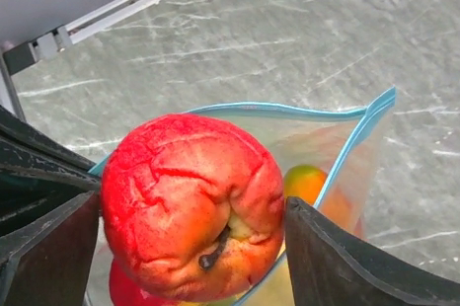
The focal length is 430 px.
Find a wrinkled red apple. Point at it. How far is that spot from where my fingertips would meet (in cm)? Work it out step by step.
Where the fingertips would meet: pixel (188, 204), depth ~ 14.9 cm
Wrinkled red apple: pixel (189, 206), depth ~ 13.3 cm
Forward = object depth - fingertip depth = 13.3 - 14.9 = -1.6 cm
Right of the fingertips ~ 0.1 cm
Down from the fingertips ~ -0.1 cm
Total distance = sqrt(forward**2 + right**2 + down**2) = sqrt((-1.6)**2 + 0.1**2 + (-0.1)**2) = 1.6 cm
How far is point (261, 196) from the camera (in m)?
0.14
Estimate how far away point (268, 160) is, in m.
0.15
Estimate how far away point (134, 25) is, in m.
0.51
